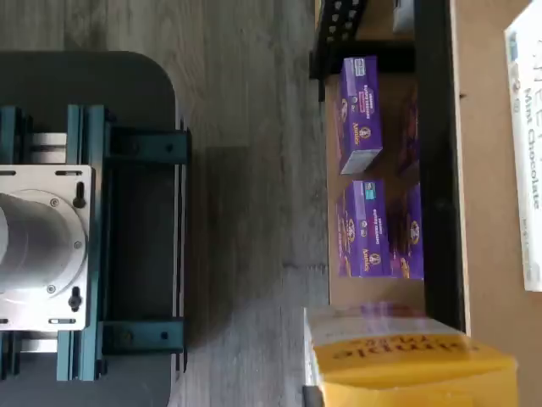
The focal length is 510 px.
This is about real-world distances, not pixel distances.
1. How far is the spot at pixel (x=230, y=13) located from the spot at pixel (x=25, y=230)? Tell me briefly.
About 74.8 cm, straight-line.
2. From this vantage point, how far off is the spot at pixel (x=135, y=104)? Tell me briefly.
It's roughly 69.6 cm from the lens.
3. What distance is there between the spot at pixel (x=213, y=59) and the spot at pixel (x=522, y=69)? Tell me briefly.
I'd say 87.9 cm.
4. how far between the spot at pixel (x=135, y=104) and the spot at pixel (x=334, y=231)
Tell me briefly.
It comes to 43.3 cm.
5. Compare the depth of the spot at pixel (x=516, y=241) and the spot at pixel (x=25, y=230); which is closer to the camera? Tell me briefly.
The spot at pixel (x=516, y=241) is nearer.
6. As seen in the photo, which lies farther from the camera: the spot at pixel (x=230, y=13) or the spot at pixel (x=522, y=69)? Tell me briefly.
the spot at pixel (x=230, y=13)
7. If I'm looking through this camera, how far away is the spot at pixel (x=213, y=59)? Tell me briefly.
107.1 cm.
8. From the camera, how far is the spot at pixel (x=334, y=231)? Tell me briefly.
Estimated at 95.2 cm.
